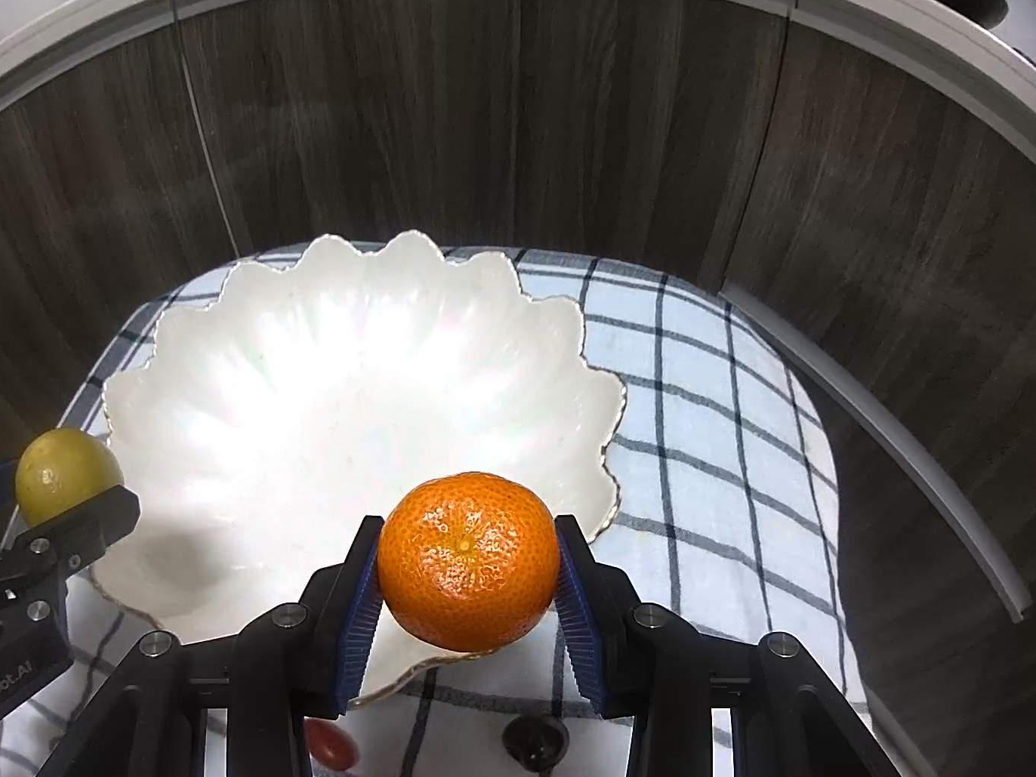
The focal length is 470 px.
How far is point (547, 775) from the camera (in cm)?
15.4
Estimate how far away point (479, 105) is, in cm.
56.1
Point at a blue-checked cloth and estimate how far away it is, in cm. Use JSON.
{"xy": [723, 530], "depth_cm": 22.4}
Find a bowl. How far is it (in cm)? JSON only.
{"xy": [282, 414], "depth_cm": 28.1}
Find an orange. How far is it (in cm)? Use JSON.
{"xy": [467, 550], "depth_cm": 9.0}
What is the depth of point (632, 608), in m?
0.074
